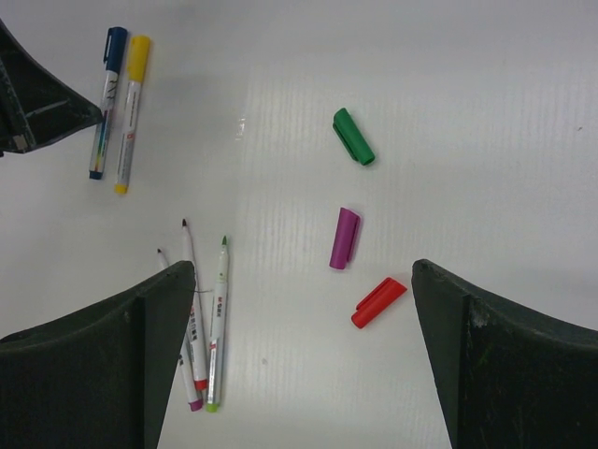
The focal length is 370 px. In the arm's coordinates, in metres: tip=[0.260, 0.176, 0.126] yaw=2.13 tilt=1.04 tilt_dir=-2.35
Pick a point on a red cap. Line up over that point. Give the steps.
Red cap: at (389, 290)
Going straight down, the gripper lands at: (361, 267)
Offset right in the image ≈ 0.019 m
Offset up in the image ≈ -0.014 m
Image right, in the arm's axes = (cos(yaw), sin(yaw)) = (cos(2.13), sin(2.13)) = (-0.531, 0.848)
Image up, in the arm's axes = (-sin(yaw), cos(yaw)) = (-0.848, -0.531)
Move = offset right · image right + offset up · image up = 0.019 · (-0.531, 0.848) + (-0.014) · (-0.848, -0.531) = (0.002, 0.024) m
Target = tip + move = (0.260, 0.176) + (0.002, 0.024) = (0.262, 0.200) m
Length of the move = √(0.002² + 0.024²) = 0.024 m
Lined up before the move (within 0.02 m)? 0.024 ≥ 0.02, so no
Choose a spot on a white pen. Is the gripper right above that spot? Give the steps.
White pen: at (220, 289)
Going straight down, the gripper lands at: (361, 267)
Offset right in the image ≈ -0.107 m
Offset up in the image ≈ -0.017 m
Image right, in the arm's axes = (cos(yaw), sin(yaw)) = (cos(2.13), sin(2.13)) = (-0.531, 0.848)
Image up, in the arm's axes = (-sin(yaw), cos(yaw)) = (-0.848, -0.531)
Move = offset right · image right + offset up · image up = -0.107 · (-0.531, 0.848) + (-0.017) · (-0.848, -0.531) = (0.071, -0.082) m
Target = tip + move = (0.260, 0.176) + (0.071, -0.082) = (0.331, 0.094) m
Length of the move = √(0.071² + (-0.082)²) = 0.108 m
Lined up (within 0.02 m)? 0.108 ≥ 0.02, so no
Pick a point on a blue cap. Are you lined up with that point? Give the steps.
Blue cap: at (117, 35)
Going straight down, the gripper lands at: (361, 267)
Offset right in the image ≈ -0.215 m
Offset up in the image ≈ 0.209 m
Image right, in the arm's axes = (cos(yaw), sin(yaw)) = (cos(2.13), sin(2.13)) = (-0.531, 0.848)
Image up, in the arm's axes = (-sin(yaw), cos(yaw)) = (-0.848, -0.531)
Move = offset right · image right + offset up · image up = -0.215 · (-0.531, 0.848) + 0.209 · (-0.848, -0.531) = (-0.063, -0.293) m
Target = tip + move = (0.260, 0.176) + (-0.063, -0.293) = (0.197, -0.117) m
Length of the move = √((-0.063)² + (-0.293)²) = 0.300 m
Lined up (within 0.02 m)? 0.300 ≥ 0.02, so no
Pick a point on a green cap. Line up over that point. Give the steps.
Green cap: at (343, 123)
Going straight down, the gripper lands at: (361, 267)
Offset right in the image ≈ -0.008 m
Offset up in the image ≈ 0.098 m
Image right, in the arm's axes = (cos(yaw), sin(yaw)) = (cos(2.13), sin(2.13)) = (-0.531, 0.848)
Image up, in the arm's axes = (-sin(yaw), cos(yaw)) = (-0.848, -0.531)
Move = offset right · image right + offset up · image up = -0.008 · (-0.531, 0.848) + 0.098 · (-0.848, -0.531) = (-0.079, -0.059) m
Target = tip + move = (0.260, 0.176) + (-0.079, -0.059) = (0.181, 0.117) m
Length of the move = √((-0.079)² + (-0.059)²) = 0.099 m
Lined up before the move (within 0.02 m)? 0.099 ≥ 0.02, so no
